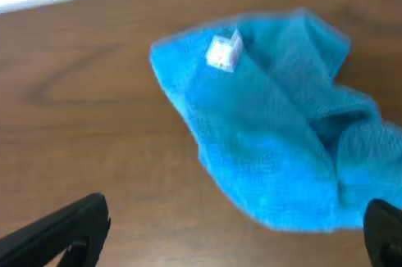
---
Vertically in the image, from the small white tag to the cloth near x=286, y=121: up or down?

down

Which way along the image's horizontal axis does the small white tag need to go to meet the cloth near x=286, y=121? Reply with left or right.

right

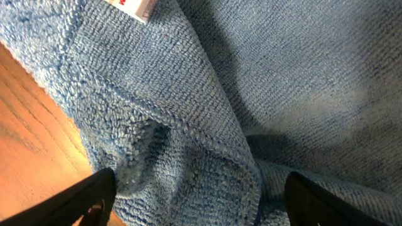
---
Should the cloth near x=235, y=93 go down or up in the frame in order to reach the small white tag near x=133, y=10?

up

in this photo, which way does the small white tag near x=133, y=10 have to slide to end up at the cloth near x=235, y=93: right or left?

right

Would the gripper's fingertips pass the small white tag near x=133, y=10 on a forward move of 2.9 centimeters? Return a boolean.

true

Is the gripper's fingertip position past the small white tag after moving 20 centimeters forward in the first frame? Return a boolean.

true

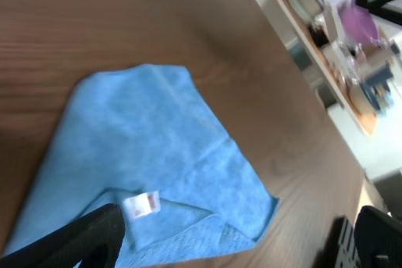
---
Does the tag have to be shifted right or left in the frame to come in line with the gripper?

right

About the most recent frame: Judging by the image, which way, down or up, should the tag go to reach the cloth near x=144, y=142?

up

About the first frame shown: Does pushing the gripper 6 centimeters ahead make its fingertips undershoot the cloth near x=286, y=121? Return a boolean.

true

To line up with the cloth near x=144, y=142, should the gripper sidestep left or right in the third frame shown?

left

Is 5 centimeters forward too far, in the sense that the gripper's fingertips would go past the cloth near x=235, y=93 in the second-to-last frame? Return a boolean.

true

